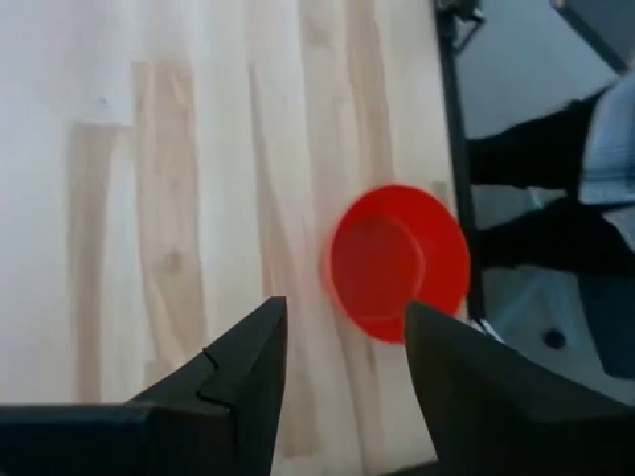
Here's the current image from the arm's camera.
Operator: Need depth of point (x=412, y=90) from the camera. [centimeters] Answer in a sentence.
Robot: Along the camera's viewing axis, point (x=412, y=90) is 40.5 cm out.
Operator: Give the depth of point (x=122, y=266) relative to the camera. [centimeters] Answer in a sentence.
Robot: The z-distance from the camera to point (x=122, y=266) is 28.9 cm.
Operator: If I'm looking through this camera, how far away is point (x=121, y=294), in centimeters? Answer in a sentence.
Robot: The camera sees point (x=121, y=294) at a depth of 28.7 cm.
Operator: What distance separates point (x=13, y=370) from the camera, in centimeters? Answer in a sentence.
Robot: The camera sees point (x=13, y=370) at a depth of 25.8 cm.
